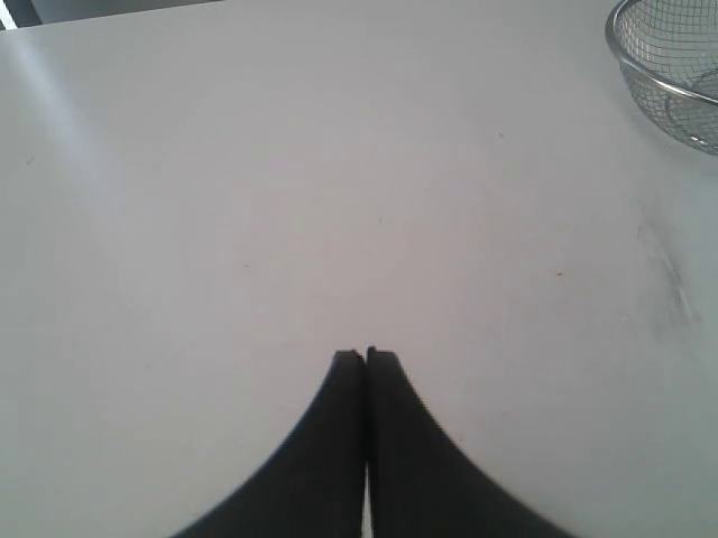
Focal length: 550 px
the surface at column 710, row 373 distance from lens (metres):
0.251
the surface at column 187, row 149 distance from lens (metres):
0.425
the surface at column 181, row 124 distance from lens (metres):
0.452
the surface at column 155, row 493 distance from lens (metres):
0.232
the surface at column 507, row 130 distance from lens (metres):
0.406
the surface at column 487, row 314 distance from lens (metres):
0.285
